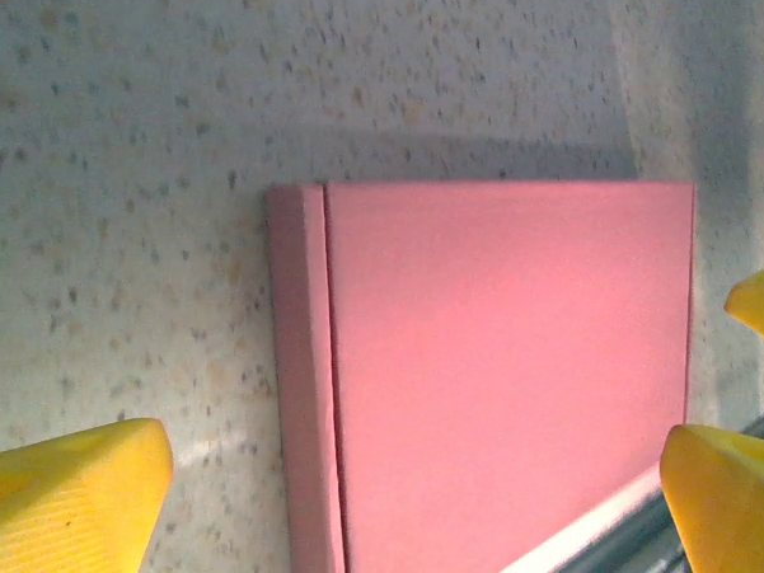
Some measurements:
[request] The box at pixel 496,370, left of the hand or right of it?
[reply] right
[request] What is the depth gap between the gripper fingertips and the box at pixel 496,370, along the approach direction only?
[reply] 5.8 centimetres
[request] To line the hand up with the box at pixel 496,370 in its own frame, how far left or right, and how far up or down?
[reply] 2.6 centimetres right, 2.8 centimetres down
